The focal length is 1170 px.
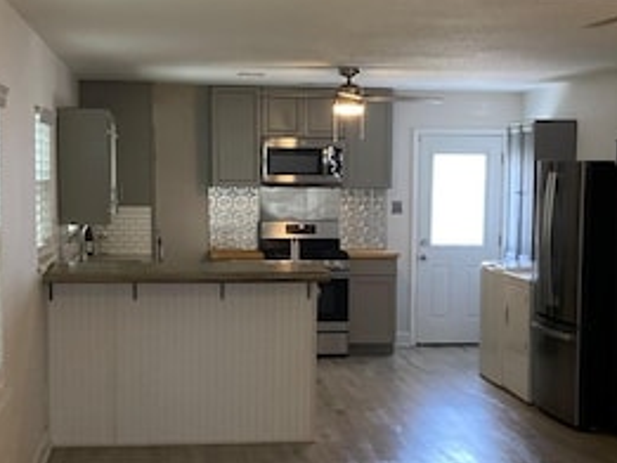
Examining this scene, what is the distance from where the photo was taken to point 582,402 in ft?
24.5

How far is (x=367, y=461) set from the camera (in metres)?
6.73

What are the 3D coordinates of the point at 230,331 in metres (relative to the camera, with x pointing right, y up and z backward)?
(-0.47, -0.61, -7.06)

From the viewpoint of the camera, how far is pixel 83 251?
9.16 meters

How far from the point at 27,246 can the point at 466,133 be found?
6.14 m

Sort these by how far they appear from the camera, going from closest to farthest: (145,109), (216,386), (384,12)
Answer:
(384,12), (216,386), (145,109)

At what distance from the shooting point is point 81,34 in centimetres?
657

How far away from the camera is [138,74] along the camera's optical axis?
9339 mm

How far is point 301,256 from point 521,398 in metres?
2.85

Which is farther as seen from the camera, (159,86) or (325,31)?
(159,86)

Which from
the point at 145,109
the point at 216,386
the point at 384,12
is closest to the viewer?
the point at 384,12

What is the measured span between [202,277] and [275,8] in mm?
2047

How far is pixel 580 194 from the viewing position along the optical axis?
7.46 metres

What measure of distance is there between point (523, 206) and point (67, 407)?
4.83 m

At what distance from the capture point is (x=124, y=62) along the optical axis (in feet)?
27.2

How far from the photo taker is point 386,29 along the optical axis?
6091mm

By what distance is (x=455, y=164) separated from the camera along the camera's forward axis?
11423 millimetres

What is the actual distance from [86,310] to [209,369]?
810 mm

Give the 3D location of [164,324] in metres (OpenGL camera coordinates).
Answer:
(-0.86, -0.56, -7.01)

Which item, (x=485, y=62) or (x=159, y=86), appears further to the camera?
(x=159, y=86)

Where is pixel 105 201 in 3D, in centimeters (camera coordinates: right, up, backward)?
(-137, 20, -798)

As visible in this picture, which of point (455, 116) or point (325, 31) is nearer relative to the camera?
point (325, 31)

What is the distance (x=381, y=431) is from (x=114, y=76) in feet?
12.8
